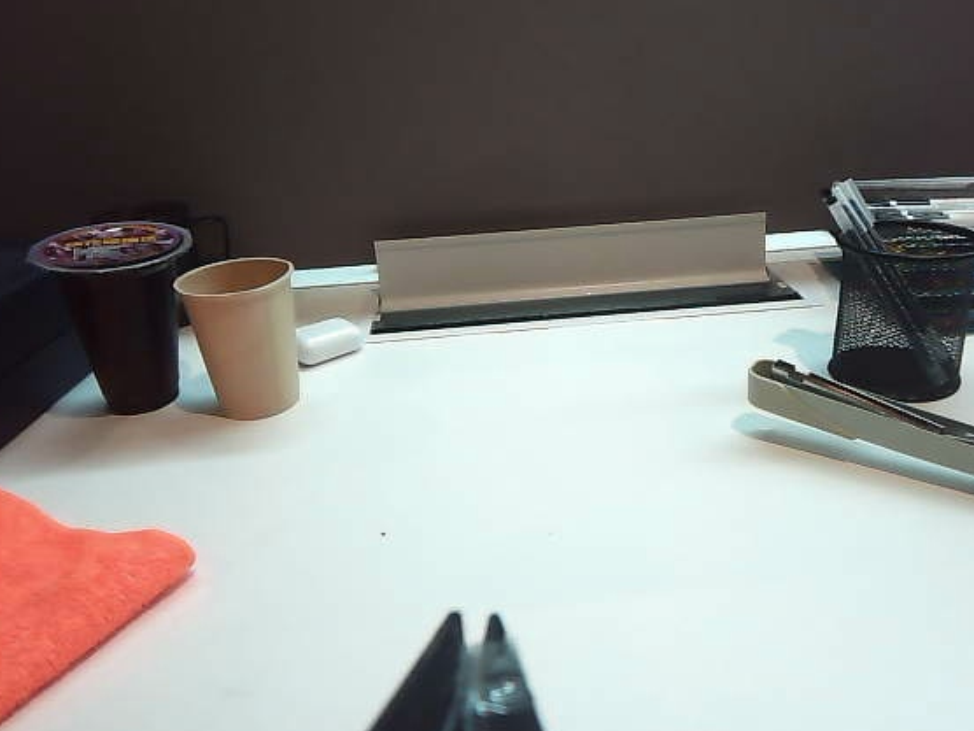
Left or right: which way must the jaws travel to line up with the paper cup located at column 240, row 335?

Left.

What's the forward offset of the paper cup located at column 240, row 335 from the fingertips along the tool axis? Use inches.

14.5in along the approach axis.

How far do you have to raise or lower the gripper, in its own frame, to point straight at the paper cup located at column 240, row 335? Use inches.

Move 6.7in down.

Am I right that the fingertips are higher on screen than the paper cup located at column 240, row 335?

No.

